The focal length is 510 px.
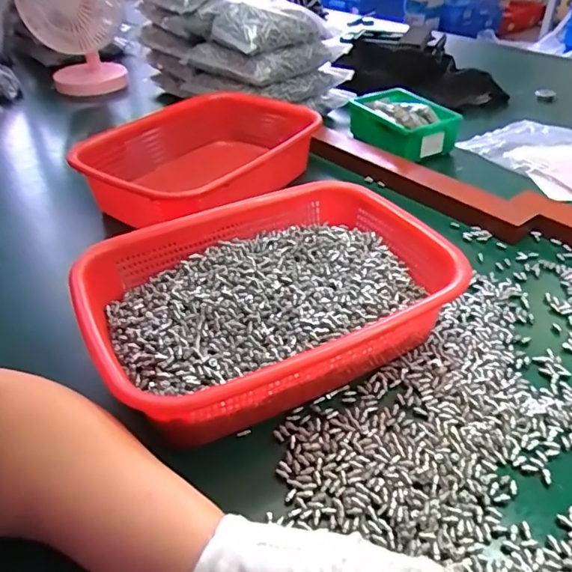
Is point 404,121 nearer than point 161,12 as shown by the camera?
Yes

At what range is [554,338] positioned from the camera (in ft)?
1.433

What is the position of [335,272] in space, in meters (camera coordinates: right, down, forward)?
(0.042, -0.011, 0.442)

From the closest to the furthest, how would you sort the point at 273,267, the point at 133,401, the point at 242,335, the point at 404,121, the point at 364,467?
the point at 133,401 → the point at 364,467 → the point at 242,335 → the point at 273,267 → the point at 404,121

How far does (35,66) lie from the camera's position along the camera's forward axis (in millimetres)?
1052

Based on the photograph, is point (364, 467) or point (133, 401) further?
point (364, 467)

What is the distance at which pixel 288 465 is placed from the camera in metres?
0.344

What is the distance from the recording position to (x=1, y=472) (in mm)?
286

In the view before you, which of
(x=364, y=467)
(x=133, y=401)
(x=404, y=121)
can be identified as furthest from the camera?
(x=404, y=121)

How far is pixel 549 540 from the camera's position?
302 millimetres

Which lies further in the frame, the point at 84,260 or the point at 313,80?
the point at 313,80

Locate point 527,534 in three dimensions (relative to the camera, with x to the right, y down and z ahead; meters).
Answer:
(0.144, 0.148, 0.305)

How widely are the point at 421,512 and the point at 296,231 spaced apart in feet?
0.904

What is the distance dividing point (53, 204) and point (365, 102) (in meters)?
0.732

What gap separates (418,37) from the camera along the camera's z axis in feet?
3.506

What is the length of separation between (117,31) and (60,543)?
1.080 meters

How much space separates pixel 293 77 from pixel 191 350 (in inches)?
21.68

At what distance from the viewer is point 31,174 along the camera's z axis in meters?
1.072

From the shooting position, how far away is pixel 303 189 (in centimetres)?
51.2

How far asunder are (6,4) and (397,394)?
1.130 meters

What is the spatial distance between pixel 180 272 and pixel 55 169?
753 millimetres

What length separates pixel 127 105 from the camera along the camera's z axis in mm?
954

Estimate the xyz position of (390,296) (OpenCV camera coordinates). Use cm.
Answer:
(8.7, 0.9, 42.5)
